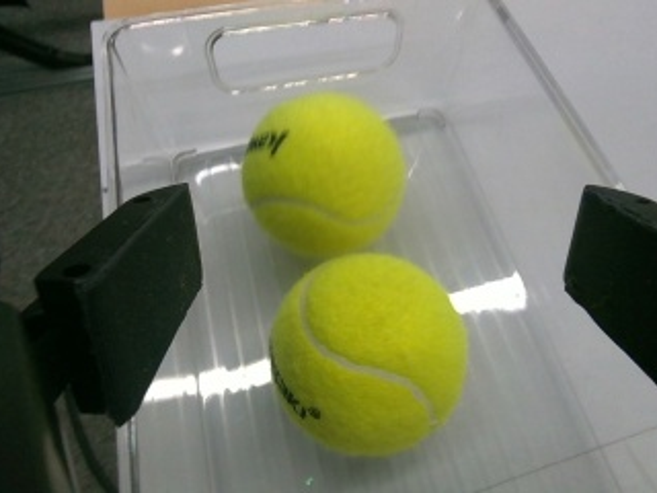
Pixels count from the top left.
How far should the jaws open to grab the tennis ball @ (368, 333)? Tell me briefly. Approximately 6.5 cm.
